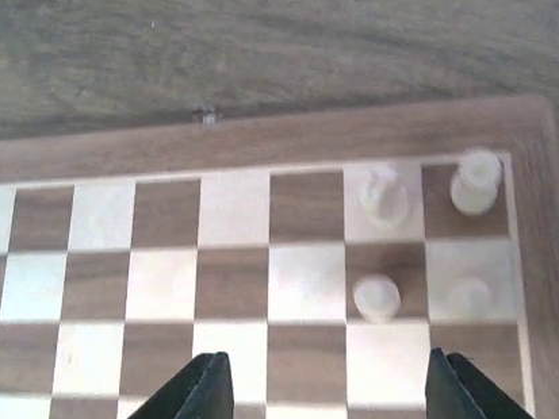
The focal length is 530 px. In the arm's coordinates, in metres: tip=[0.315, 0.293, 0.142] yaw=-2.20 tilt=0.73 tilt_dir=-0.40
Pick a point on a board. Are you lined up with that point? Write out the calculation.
Board: pixel (85, 283)
Where the gripper would land if lowered straight down: (384, 363)
Gap right in the picture ~ -0.126 m
Gap up in the picture ~ 0.031 m
Picture right, in the arm's axes = (cos(yaw), sin(yaw)) = (cos(-2.20), sin(-2.20)) = (-0.589, -0.808)
Picture up, in the arm's axes = (-sin(yaw), cos(yaw)) = (0.808, -0.589)
Move = gap right * picture right + gap up * picture up = -0.126 * (-0.589, -0.808) + 0.031 * (0.808, -0.589) = (0.099, 0.084) m
Goal = tip + move = (0.315, 0.293) + (0.099, 0.084) = (0.414, 0.377) m
Length of the move = sqrt(0.099**2 + 0.084**2) = 0.130 m
Lined up (within 0.02 m)? 0.130 >= 0.02, so no
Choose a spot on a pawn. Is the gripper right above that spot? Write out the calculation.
Pawn: pixel (477, 177)
Where the gripper would land if lowered straight down: (384, 363)
Gap right in the picture ~ 0.034 m
Gap up in the picture ~ 0.058 m
Picture right, in the arm's axes = (cos(yaw), sin(yaw)) = (cos(-2.20), sin(-2.20)) = (-0.589, -0.808)
Picture up, in the arm's axes = (-sin(yaw), cos(yaw)) = (0.808, -0.589)
Move = gap right * picture right + gap up * picture up = 0.034 * (-0.589, -0.808) + 0.058 * (0.808, -0.589) = (0.027, -0.062) m
Goal = tip + move = (0.315, 0.293) + (0.027, -0.062) = (0.342, 0.231) m
Length of the move = sqrt(0.027**2 + (-0.062)**2) = 0.068 m
Lined up (within 0.02 m)? 0.068 >= 0.02, so no
